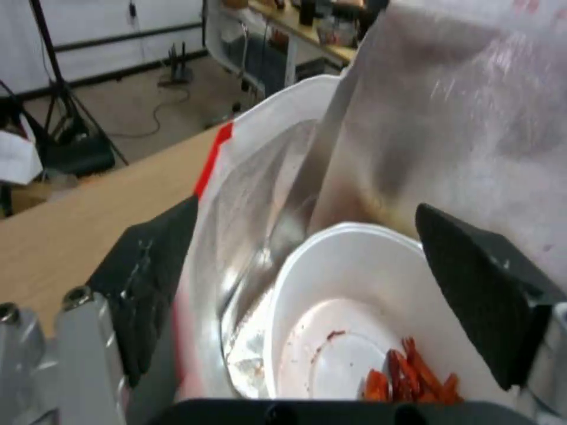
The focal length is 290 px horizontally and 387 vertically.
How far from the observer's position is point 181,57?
286.5cm

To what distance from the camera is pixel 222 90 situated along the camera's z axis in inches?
109.95

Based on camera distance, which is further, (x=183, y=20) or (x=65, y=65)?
(x=183, y=20)

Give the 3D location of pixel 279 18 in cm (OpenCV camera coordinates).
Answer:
(-1.9, -71.0, 139.2)

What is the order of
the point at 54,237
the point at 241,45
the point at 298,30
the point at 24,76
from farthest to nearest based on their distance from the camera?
the point at 24,76, the point at 241,45, the point at 298,30, the point at 54,237

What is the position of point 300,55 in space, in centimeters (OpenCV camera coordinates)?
(8.3, -58.1, 141.1)

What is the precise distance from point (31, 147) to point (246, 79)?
1203mm

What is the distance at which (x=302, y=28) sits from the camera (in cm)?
133.8

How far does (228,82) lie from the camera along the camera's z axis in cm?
290.9

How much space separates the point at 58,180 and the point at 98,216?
1438 millimetres

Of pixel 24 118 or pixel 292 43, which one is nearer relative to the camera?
pixel 292 43

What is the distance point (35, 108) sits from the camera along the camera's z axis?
2.220 meters

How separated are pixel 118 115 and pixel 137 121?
168 millimetres

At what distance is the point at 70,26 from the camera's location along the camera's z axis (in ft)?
7.250

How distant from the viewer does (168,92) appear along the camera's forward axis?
2.627m

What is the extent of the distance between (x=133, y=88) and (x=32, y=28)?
0.711 meters

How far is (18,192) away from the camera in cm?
140.0
